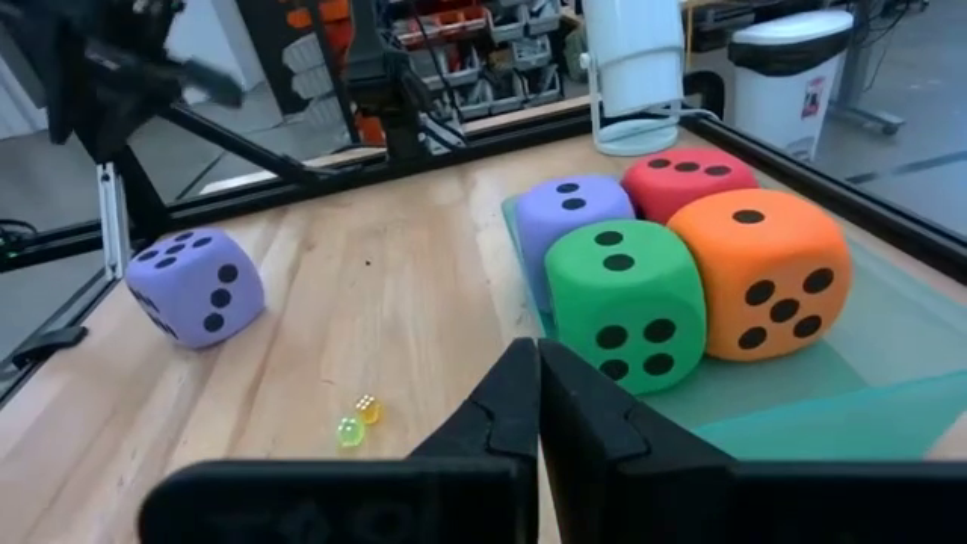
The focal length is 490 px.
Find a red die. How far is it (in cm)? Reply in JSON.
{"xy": [680, 174], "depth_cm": 34.3}
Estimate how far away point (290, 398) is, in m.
0.352
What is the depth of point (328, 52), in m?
2.526
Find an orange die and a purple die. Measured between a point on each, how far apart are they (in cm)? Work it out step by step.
Orange die: at (763, 239), depth ≈ 26.1 cm
Purple die: at (192, 274), depth ≈ 39.5 cm
Difference across the image ≈ 38.6 cm
Depth difference = 39.5 - 26.1 = 13.4 cm
Straight-line distance = √(difference across the image² + depth difference²) = √(38.6² + 13.4²) = 40.9 cm
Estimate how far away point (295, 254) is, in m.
0.542
